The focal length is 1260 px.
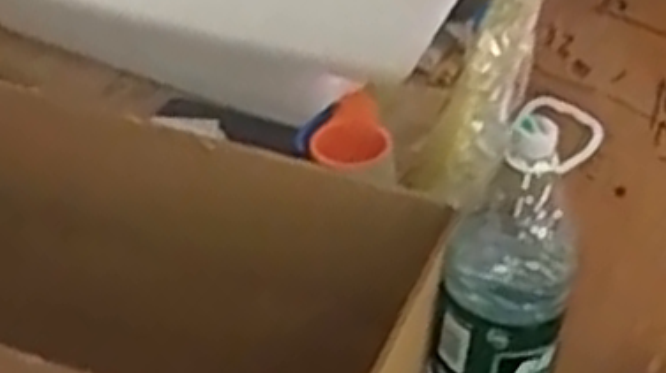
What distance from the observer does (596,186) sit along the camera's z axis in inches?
39.49

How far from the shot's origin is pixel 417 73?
1366 mm

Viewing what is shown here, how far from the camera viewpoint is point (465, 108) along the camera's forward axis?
128.4 centimetres

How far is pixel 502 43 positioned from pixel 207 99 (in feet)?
1.019

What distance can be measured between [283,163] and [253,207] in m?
0.059

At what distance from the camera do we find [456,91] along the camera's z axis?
51.70 inches

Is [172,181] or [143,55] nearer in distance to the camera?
[172,181]

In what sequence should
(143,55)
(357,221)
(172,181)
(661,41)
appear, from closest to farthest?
(661,41), (357,221), (172,181), (143,55)

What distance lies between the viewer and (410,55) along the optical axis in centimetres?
137.0

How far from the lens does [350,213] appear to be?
1.037 meters

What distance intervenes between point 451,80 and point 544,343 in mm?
450

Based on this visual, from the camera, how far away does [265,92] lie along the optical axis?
1288 millimetres

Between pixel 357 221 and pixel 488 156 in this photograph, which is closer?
pixel 357 221

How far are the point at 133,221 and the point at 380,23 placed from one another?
375 mm

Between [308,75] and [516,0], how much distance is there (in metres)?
0.232

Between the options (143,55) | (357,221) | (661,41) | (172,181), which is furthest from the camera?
(143,55)

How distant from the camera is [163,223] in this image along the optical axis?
1151 mm

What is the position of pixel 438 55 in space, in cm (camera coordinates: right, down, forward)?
(11.4, -14.1, 137.0)

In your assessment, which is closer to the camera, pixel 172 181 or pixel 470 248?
pixel 470 248

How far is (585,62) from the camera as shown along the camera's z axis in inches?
37.60

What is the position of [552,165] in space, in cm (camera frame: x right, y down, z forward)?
(15.6, -1.5, 90.2)

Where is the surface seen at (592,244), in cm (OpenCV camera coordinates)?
(21.3, 4.8, 103.7)

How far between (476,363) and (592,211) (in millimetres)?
162
